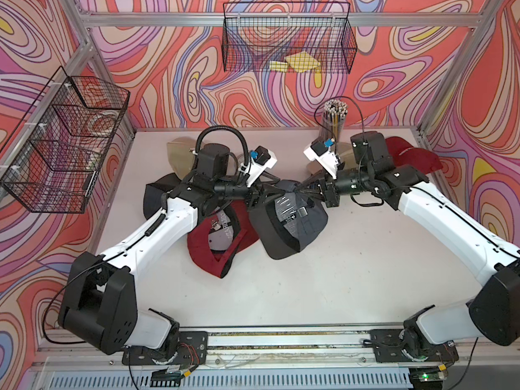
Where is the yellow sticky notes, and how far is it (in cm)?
(301, 61), 92.5 cm
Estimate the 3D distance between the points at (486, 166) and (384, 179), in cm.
55.1
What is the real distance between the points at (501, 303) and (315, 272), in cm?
51.2
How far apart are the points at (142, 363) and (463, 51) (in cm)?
127.9
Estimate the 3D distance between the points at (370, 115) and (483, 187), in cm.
47.0
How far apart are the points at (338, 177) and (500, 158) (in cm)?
54.3
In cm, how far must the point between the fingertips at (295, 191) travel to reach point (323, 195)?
7.0
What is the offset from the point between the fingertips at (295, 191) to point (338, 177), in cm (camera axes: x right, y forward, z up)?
8.9, -6.0, 3.8
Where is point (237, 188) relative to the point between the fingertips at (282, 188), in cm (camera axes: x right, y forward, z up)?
-10.8, -7.0, 0.7
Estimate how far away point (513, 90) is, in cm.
81.6
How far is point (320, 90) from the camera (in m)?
1.15
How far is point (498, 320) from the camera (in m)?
0.43
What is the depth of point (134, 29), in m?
0.95
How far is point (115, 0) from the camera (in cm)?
88.7
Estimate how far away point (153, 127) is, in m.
1.26
